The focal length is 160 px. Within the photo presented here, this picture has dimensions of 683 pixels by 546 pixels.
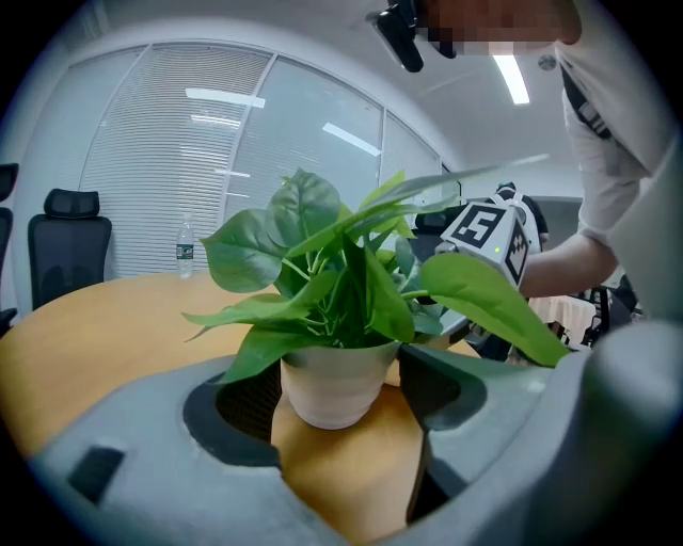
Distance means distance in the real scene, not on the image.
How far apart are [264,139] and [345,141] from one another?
62.9 cm

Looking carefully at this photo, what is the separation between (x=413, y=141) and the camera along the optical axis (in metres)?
1.54

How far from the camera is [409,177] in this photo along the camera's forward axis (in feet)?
5.06

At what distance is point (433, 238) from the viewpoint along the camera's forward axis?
33.74 inches

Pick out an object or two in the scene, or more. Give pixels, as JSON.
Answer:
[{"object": "pot", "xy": [336, 390]}]

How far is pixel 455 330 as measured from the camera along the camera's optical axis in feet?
0.43

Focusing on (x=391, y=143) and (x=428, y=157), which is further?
(x=428, y=157)

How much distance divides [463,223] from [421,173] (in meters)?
2.01

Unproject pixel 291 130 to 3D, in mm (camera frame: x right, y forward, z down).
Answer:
(-351, 871, -949)

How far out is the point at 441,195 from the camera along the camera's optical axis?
198.3 cm

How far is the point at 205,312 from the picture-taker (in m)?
0.26

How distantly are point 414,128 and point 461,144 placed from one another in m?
1.89

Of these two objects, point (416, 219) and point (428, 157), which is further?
point (428, 157)

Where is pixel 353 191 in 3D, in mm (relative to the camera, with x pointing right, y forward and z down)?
(82, 1202, -618)

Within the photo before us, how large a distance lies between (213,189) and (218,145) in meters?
0.28

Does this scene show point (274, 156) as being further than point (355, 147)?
No

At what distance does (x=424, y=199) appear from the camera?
1.72m

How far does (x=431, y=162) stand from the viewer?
70.26 inches
